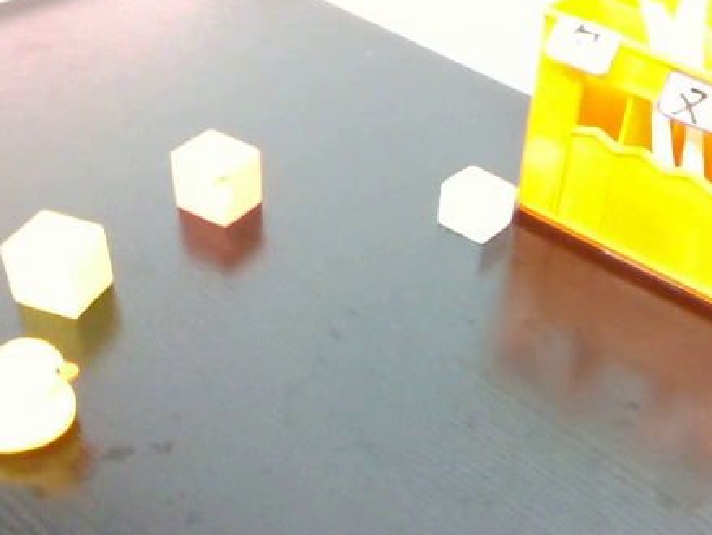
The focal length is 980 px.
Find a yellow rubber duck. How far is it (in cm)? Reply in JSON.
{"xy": [26, 395], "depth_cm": 42.8}
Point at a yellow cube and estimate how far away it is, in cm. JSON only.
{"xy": [56, 257], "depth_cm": 49.0}
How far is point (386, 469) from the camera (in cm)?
46.2
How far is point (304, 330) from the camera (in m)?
0.523
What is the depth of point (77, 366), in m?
0.481
